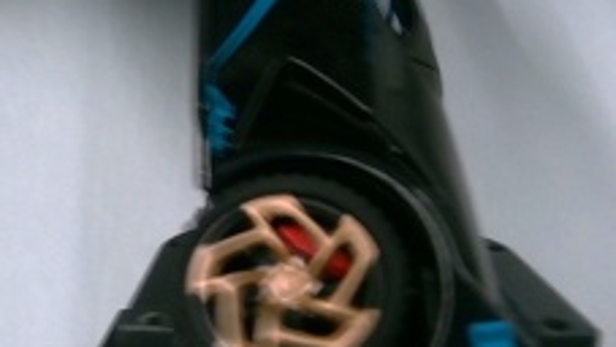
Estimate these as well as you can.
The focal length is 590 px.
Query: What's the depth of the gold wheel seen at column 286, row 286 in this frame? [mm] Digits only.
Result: 72
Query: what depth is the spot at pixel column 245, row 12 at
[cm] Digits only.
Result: 8.7
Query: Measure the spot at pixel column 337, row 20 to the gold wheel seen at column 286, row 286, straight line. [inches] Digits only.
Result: 1.5
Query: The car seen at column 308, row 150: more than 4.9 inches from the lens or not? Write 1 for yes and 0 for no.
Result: 0
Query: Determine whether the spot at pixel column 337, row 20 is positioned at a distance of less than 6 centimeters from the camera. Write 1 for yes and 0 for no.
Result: 0
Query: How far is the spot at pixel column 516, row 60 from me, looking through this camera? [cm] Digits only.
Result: 15.0
